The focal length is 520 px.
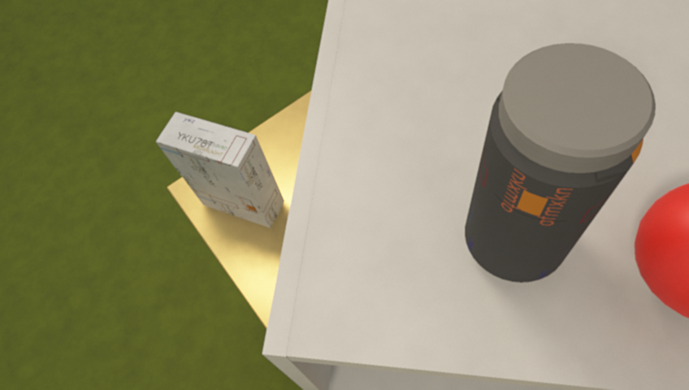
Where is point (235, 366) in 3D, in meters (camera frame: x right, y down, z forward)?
(-0.306, 0.479, 1.458)

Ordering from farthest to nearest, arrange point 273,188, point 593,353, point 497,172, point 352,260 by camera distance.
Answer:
point 273,188 > point 352,260 > point 593,353 > point 497,172

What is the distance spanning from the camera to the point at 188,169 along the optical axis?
2.842 feet

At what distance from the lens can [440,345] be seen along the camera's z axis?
29.6cm

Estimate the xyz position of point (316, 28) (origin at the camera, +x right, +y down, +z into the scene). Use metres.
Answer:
(-0.111, -0.656, 2.052)

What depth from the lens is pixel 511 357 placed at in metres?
0.289

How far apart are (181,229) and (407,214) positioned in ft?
4.806

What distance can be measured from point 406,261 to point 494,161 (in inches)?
4.54

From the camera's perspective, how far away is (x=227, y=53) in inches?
80.29

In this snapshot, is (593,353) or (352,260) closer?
(593,353)

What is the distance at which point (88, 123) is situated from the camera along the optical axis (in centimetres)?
194.3

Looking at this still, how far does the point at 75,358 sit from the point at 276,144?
0.984 m

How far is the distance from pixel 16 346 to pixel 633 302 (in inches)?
68.63

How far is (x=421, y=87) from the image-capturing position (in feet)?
1.267

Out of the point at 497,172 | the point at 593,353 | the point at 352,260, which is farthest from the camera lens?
the point at 352,260

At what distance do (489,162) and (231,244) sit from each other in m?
0.783

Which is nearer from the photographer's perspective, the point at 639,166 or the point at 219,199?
the point at 639,166

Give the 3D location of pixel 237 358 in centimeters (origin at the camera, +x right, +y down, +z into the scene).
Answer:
(-30.1, 46.2, 146.7)

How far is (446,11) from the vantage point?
42.0cm

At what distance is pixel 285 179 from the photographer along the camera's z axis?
1.014m

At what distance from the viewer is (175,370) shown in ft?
4.819

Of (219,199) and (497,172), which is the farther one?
(219,199)

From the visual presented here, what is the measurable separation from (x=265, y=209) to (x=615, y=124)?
0.764 m
